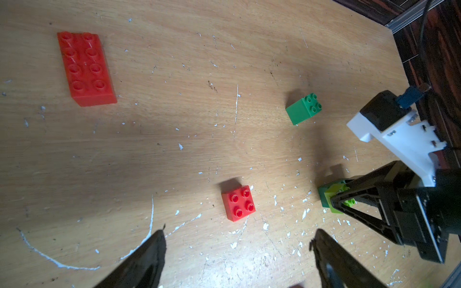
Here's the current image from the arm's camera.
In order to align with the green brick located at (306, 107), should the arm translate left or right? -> Confirmed: right.
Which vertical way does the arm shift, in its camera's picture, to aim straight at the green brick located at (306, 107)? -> Looks like up.
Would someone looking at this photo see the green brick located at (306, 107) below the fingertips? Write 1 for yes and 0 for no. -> 0.
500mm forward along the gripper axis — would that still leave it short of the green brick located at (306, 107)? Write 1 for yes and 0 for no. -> 0
